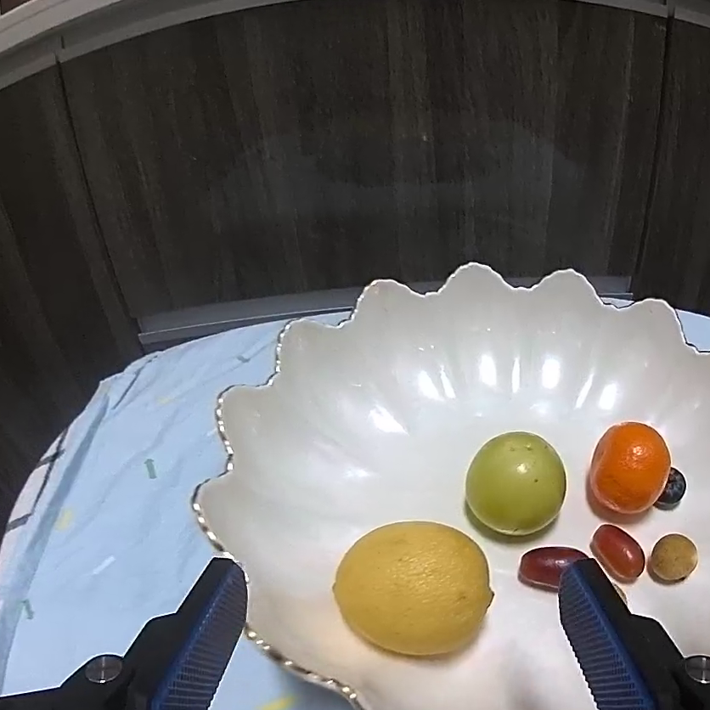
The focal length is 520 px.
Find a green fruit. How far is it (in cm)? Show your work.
Location: (515, 479)
Edge pixels: (515, 431), (515, 534)
Size in the image = 534 − 431 = 103 px
Actual size ≈ 4.7 cm
Depth = focal length × actual size ÷ size in the image = 520 × 4.7 ÷ 103 = 23.7 cm
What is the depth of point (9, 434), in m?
0.623
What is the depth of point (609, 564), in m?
0.224
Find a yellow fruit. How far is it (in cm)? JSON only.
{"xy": [410, 586], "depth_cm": 17.8}
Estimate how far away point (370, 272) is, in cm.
52.9
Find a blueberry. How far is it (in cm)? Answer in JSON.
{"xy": [674, 490], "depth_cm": 24.5}
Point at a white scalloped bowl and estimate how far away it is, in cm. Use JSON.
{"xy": [373, 414], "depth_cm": 30.0}
